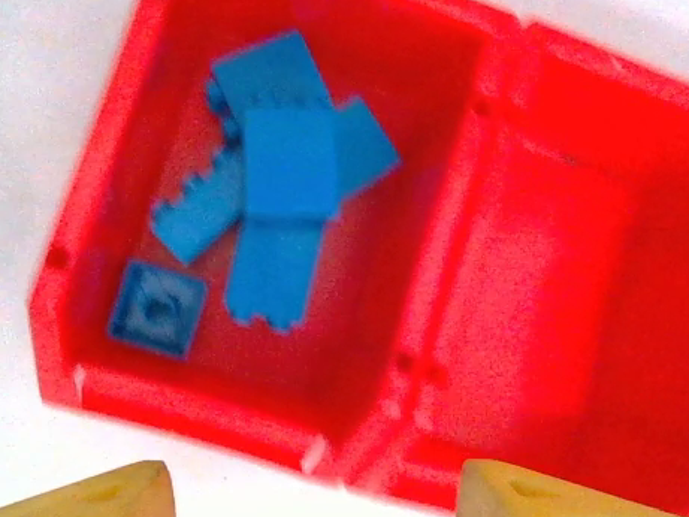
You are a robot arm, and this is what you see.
Q1. If the gripper moves 20 cm in the direction it points, is it still short of the tray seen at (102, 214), or not? True or false?
A1. false

Q2. what correction lines the end effector up with the tray? horizontal and vertical
A2. Go 6.8 cm to the left and 0.7 cm up.

